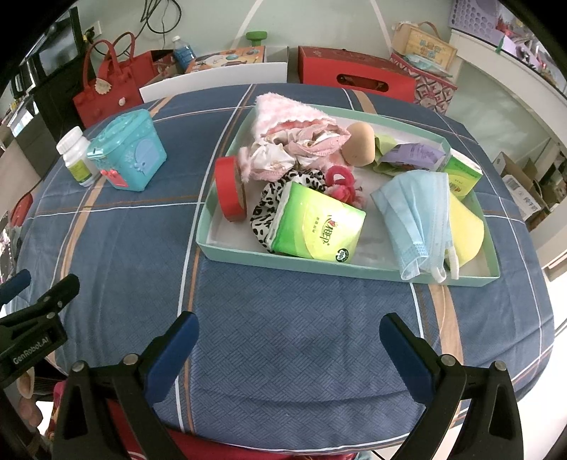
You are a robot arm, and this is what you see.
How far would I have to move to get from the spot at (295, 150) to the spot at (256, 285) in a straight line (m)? about 0.120m
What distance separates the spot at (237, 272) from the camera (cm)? about 17.7cm
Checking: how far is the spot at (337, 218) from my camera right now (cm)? about 14.8cm
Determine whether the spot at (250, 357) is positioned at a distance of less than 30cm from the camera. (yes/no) yes
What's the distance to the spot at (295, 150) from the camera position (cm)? about 17.7cm
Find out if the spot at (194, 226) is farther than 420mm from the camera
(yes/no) no
